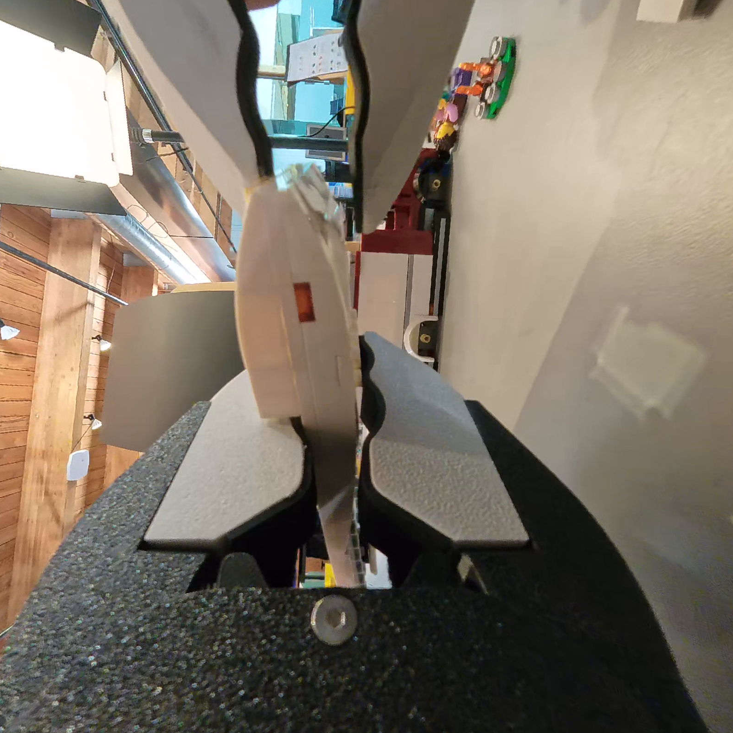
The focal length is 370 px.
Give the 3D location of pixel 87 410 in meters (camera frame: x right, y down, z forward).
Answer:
(-2.920, 0.449, 3.624)

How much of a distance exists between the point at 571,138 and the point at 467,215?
0.09 meters

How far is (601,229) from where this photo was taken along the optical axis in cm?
11.7

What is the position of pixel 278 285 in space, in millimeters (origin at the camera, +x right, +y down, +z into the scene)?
(-17, -15, 68)

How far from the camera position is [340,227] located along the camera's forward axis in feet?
0.27

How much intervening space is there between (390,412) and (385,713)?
5.7 cm

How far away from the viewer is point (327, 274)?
6.8 cm

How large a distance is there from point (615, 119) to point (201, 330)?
626 millimetres

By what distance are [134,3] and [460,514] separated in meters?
0.11

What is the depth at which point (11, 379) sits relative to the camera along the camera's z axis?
2.78 meters

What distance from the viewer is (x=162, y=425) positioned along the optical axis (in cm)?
62.5

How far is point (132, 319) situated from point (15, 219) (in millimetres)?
3331

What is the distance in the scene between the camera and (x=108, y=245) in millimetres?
3976

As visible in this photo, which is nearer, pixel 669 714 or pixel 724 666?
pixel 669 714

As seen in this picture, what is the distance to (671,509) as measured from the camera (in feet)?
0.30

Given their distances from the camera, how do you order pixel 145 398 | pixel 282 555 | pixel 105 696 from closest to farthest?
pixel 105 696
pixel 282 555
pixel 145 398

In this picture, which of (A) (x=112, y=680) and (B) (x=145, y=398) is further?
(B) (x=145, y=398)

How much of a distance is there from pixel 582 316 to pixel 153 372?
703mm

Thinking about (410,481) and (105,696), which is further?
(410,481)

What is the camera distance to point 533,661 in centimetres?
4.8

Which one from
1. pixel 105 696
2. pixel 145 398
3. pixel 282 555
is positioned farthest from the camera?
pixel 145 398

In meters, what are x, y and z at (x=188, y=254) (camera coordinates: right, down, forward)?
(-2.414, -1.507, 4.783)

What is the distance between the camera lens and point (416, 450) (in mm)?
82
